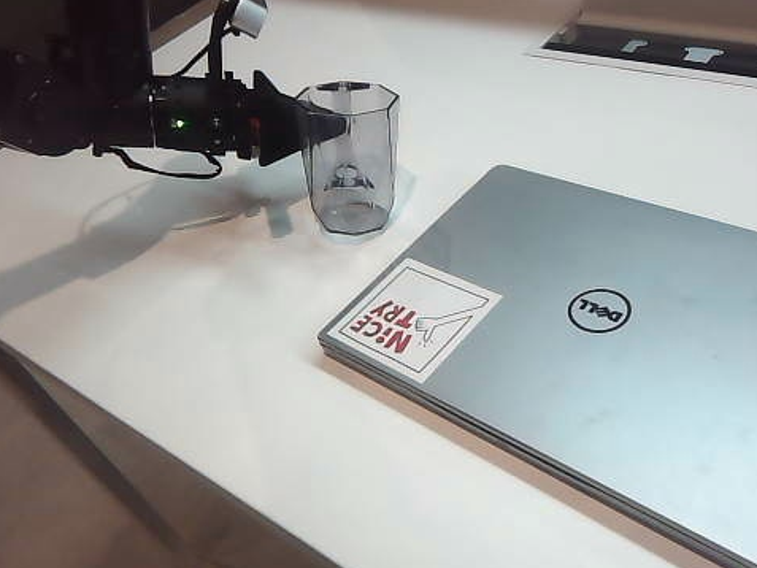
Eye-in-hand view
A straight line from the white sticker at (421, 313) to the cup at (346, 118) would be 153 millimetres long.
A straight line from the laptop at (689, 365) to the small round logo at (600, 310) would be 70 millimetres long.
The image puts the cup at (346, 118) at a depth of 523 millimetres.
